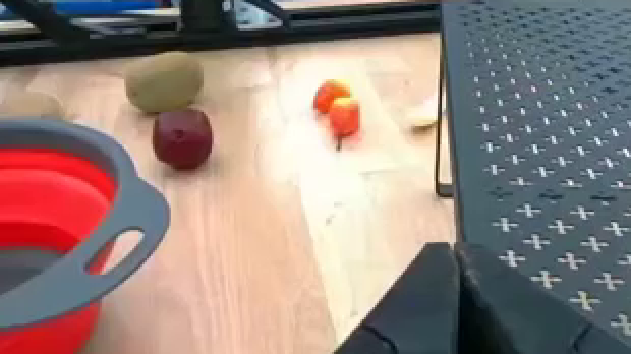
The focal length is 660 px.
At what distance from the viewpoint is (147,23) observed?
30.62 inches

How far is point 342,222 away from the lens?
0.437 metres

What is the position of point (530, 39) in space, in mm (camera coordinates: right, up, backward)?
(112, 72, -331)

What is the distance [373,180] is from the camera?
482 mm

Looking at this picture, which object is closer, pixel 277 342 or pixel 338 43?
pixel 277 342

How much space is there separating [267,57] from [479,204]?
54.4 centimetres

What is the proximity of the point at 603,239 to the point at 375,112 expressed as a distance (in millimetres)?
411

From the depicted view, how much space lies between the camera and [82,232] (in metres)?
0.377

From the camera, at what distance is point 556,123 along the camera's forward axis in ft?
0.801

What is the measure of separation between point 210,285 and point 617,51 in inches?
10.11

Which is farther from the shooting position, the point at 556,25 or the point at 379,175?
the point at 379,175

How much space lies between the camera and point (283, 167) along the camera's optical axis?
0.504 metres

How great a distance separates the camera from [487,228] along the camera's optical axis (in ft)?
0.618

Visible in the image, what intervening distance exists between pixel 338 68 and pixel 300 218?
0.916 feet

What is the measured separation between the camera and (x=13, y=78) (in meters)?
0.699

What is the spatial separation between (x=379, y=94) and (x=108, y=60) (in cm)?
31.0

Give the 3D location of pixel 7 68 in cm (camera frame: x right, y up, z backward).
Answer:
(-32.2, 11.6, -72.3)

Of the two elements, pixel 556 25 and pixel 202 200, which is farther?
pixel 202 200

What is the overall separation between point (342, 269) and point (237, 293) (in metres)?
0.063

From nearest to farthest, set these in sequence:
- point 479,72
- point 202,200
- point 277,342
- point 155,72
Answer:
point 479,72 → point 277,342 → point 202,200 → point 155,72

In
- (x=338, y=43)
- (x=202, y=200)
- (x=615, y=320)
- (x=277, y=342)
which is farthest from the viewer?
(x=338, y=43)

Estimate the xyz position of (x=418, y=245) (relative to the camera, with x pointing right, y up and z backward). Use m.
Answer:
(0.065, -0.043, -0.409)

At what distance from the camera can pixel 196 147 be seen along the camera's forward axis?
49.6 cm
